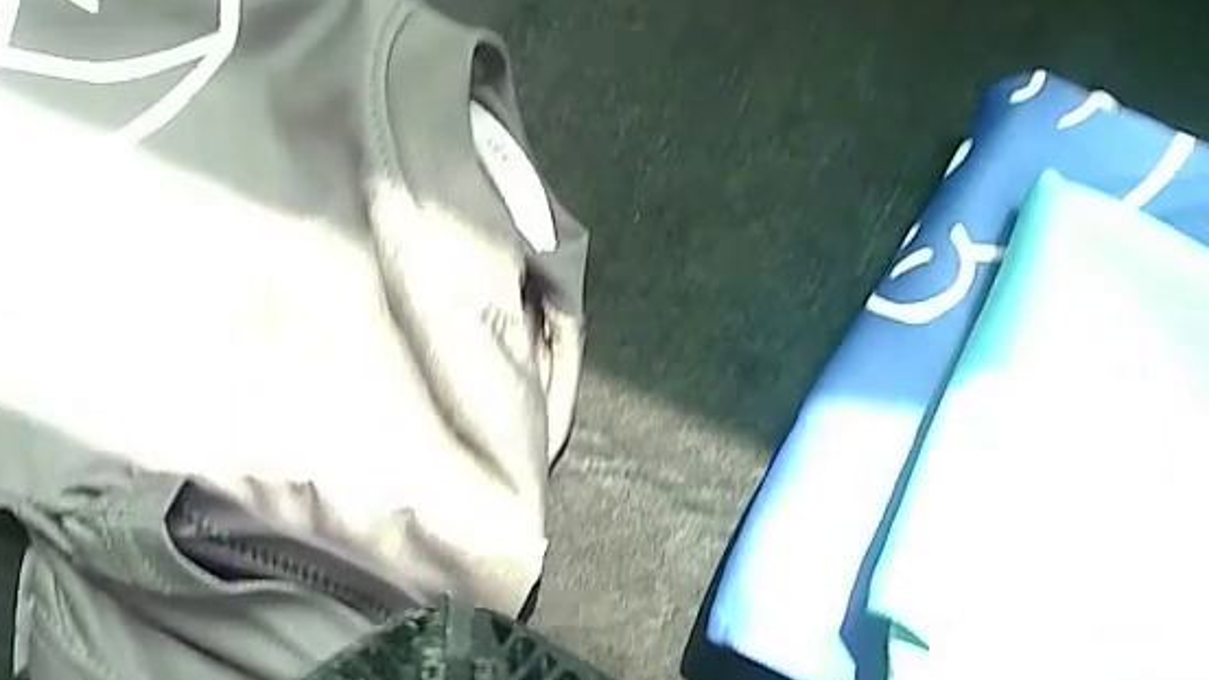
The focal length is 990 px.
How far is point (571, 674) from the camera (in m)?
0.116
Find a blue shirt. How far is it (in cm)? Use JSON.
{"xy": [816, 508], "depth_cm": 24.5}
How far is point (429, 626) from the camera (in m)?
0.129
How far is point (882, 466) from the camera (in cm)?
24.2
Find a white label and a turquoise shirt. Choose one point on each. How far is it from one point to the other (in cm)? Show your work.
White label: at (510, 169), depth ≈ 27.4 cm
Turquoise shirt: at (1057, 508), depth ≈ 22.1 cm
Difference across the image ≈ 15.1 cm
Depth difference = 27.4 - 22.1 = 5.3 cm
Distance = √(difference across the image² + depth difference²) = √(15.1² + 5.3²) = 16.0 cm
